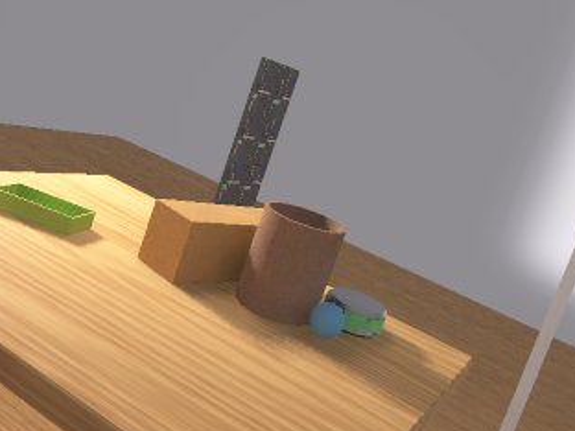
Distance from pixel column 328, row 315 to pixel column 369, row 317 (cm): 7.7
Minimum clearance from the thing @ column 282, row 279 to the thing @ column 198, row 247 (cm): 1.7
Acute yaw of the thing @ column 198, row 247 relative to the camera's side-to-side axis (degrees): 46
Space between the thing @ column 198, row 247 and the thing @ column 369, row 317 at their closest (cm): 9.2
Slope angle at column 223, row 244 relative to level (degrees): 90
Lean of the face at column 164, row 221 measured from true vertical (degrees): 0
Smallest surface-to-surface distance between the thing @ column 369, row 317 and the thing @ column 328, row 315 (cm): 2.0
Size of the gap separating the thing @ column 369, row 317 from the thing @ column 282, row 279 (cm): 1.0
